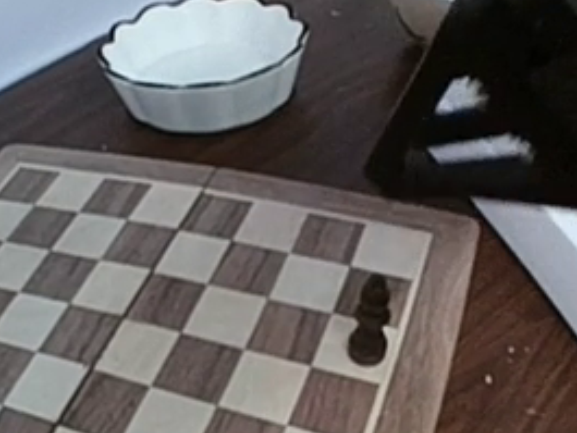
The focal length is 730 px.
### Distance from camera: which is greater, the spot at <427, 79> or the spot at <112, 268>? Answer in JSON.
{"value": "spot at <112, 268>"}

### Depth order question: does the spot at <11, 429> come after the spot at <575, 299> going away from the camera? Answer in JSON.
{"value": false}

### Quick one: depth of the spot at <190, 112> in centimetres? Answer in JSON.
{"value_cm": 45.3}

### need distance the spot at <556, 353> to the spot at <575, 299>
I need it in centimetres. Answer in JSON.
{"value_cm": 2.7}

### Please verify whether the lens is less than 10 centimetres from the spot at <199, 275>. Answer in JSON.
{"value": false}

